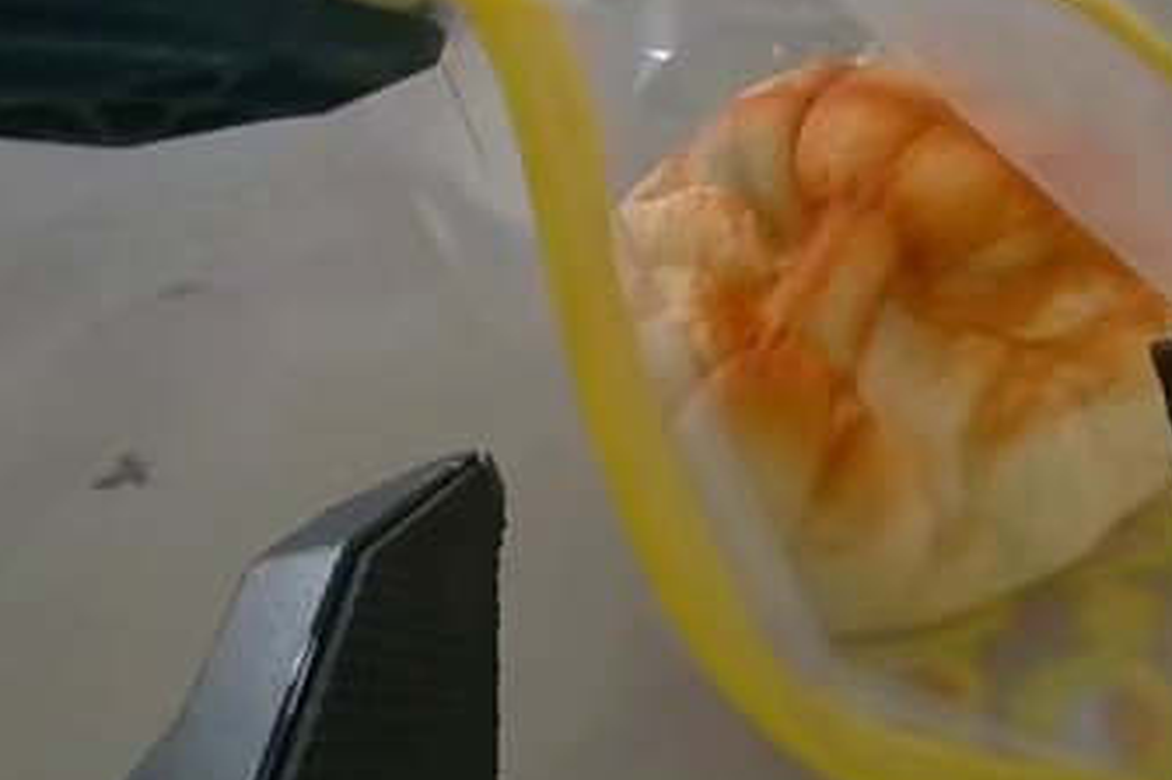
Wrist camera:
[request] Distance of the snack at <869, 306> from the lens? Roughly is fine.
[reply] Around 19 cm
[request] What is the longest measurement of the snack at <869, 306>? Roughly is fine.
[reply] Around 8 cm
